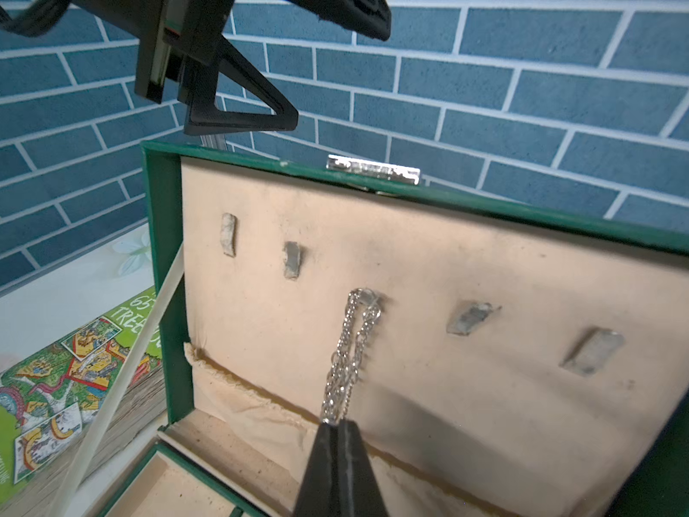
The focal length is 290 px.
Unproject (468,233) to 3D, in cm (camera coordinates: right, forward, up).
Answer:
(4.4, 10.7, 0.8)

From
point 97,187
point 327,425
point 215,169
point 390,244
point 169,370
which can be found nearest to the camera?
point 327,425

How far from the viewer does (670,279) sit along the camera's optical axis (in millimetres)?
93

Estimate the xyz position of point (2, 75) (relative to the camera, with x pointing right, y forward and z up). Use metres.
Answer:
(-0.411, 0.335, 0.204)

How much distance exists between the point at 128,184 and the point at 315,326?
51.8 centimetres

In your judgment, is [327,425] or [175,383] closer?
[327,425]

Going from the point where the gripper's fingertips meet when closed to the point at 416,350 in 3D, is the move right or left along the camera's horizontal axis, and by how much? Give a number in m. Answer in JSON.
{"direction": "right", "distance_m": 0.035}

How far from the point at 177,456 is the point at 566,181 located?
16.20 inches

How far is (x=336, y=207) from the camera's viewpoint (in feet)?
0.40

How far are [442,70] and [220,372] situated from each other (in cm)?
35.1

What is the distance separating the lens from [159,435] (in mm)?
175

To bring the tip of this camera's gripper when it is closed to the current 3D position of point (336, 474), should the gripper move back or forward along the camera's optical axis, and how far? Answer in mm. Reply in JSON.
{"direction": "back", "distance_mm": 24}

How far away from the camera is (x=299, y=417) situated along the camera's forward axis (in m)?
0.15

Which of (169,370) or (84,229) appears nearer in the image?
(169,370)

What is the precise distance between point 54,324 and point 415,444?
397 millimetres

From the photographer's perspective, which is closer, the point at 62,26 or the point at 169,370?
the point at 169,370

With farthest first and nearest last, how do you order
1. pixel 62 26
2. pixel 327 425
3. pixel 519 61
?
pixel 62 26 > pixel 519 61 > pixel 327 425

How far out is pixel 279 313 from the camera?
150mm

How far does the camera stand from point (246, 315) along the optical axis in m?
0.16

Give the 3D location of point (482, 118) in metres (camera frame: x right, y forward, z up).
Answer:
(0.151, 0.331, 0.142)

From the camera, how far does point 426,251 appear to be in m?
0.11

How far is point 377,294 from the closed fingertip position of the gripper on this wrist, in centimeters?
5.4

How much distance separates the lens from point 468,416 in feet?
0.41

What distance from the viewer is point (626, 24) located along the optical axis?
0.25 m

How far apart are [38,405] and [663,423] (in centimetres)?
37.3

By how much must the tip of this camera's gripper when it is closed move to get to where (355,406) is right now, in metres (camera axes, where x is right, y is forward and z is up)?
(0.009, 0.049, -0.015)

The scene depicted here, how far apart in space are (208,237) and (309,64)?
1.149ft
